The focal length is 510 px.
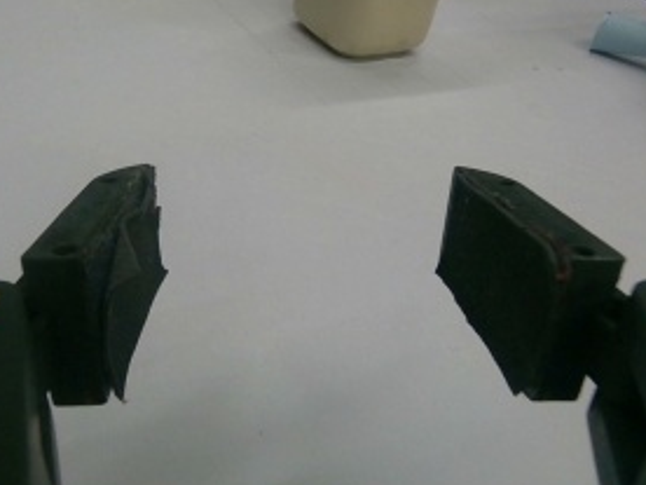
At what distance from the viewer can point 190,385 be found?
6.03 inches

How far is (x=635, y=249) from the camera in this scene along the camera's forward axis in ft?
0.845

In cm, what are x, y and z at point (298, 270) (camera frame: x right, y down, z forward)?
(-1.0, 1.1, 19.9)

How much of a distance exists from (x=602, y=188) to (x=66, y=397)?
29.4 cm

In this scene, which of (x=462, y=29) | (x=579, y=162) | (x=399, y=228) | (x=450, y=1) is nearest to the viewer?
(x=399, y=228)

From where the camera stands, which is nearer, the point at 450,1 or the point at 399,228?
the point at 399,228

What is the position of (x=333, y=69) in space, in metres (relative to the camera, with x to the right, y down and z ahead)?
(0.006, -0.115, 0.337)

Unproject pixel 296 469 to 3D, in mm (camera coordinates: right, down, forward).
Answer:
(-8, 64, 143)

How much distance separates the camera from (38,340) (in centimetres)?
7.2

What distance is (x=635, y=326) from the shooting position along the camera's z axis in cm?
7.5

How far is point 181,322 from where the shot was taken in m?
0.169

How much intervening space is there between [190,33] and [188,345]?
250 millimetres

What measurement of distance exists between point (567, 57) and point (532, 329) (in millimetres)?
424

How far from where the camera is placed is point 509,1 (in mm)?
530

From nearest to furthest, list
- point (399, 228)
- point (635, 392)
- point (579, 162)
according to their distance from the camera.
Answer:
point (635, 392) → point (399, 228) → point (579, 162)

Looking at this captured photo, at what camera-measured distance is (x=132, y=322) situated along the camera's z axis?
91mm

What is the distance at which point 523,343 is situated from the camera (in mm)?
89

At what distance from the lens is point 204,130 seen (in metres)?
0.256

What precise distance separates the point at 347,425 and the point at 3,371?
116 mm

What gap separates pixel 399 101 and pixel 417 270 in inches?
5.78

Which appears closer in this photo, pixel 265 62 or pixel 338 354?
pixel 338 354

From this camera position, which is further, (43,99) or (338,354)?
(43,99)
